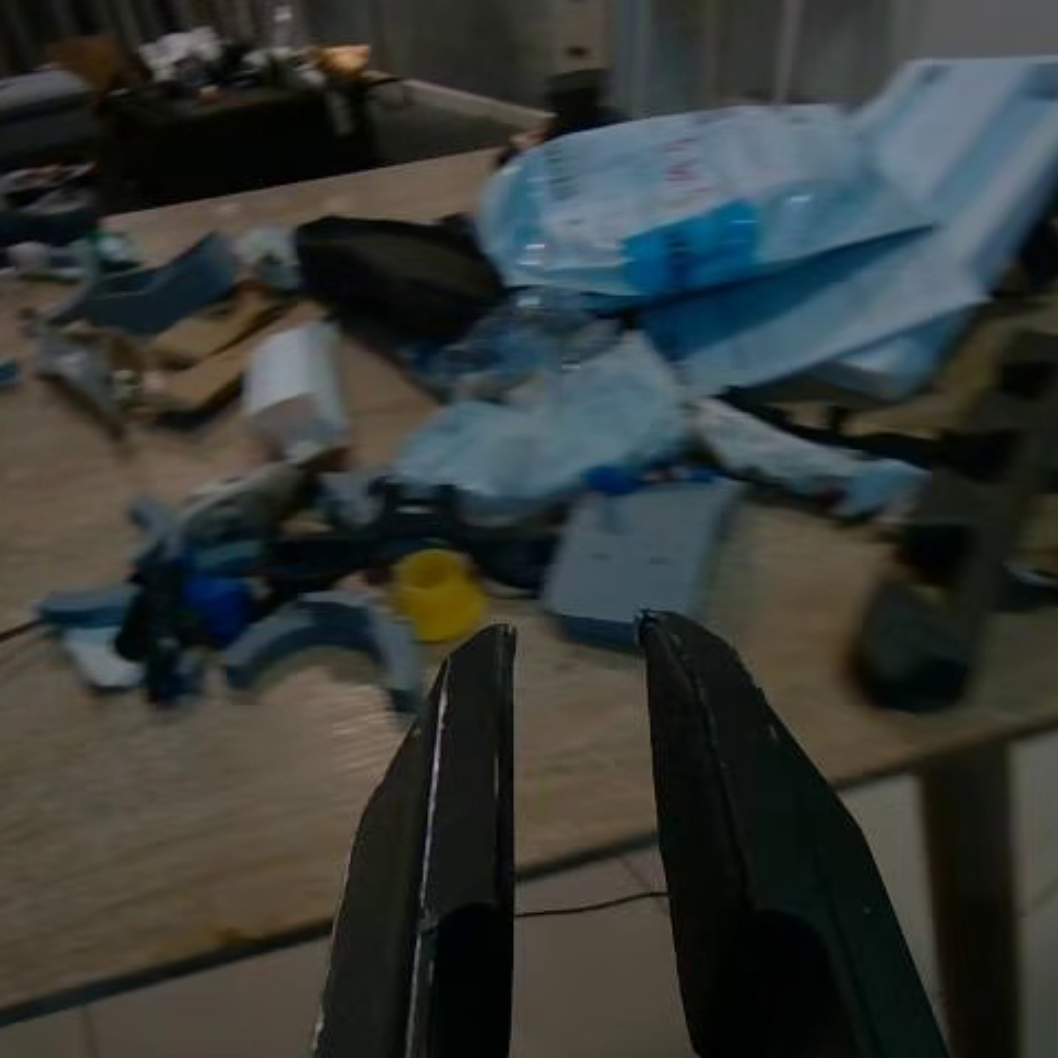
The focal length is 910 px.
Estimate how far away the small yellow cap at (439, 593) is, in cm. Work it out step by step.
True size ~ 2.5 cm
Opposite edges: (404, 612), (471, 578)
Size in pixels = sqrt((471 - 404)**2 + (612 - 578)**2) = 75 px
Distance = focal length * true size / size in pixels = 910 * 2.5 / 75 = 30.3 cm
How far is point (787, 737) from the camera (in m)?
0.09
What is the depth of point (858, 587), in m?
0.30
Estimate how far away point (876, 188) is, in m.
0.41
